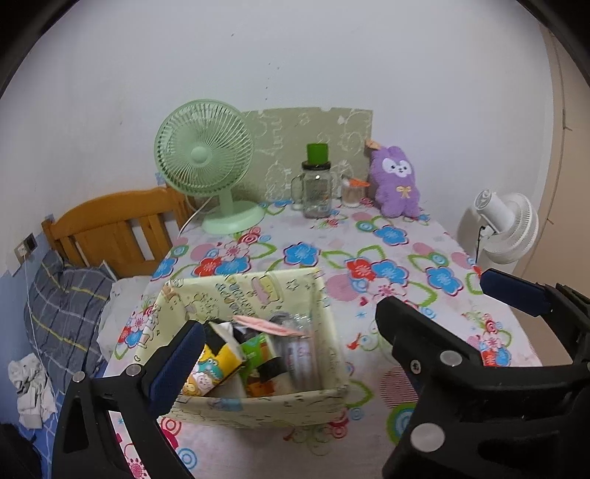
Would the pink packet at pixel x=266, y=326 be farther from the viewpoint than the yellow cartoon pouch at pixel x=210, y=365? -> yes
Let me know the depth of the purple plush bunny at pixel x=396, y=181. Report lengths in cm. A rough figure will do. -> 54 centimeters
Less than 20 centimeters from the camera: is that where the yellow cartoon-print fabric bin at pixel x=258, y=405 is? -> yes
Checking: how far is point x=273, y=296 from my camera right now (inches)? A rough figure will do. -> 11 inches
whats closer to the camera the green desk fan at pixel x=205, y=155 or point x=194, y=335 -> point x=194, y=335
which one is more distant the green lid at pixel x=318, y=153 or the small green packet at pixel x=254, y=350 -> the green lid
